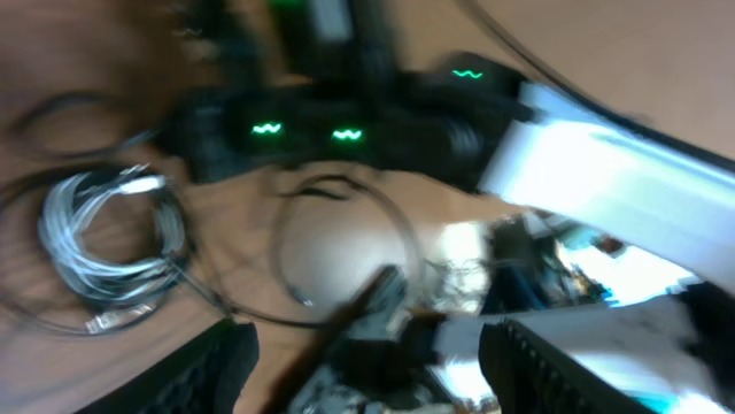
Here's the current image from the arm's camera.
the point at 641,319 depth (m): 0.265
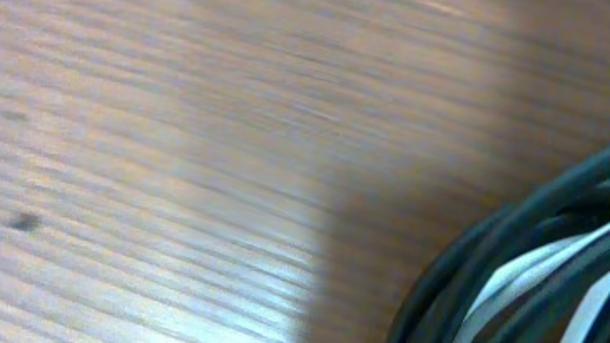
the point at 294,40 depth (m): 0.111
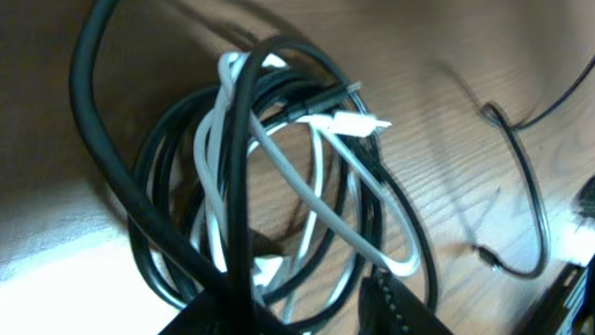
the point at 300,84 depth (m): 0.144
